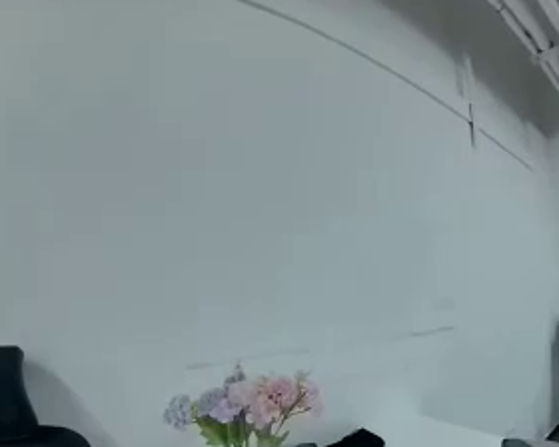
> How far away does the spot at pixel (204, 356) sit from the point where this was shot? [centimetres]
70.7
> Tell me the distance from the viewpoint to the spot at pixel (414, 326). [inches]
37.7
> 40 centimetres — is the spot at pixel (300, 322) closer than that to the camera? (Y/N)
N
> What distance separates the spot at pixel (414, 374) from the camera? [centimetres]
90.5
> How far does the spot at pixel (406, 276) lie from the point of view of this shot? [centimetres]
99.6
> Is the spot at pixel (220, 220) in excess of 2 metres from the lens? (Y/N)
N
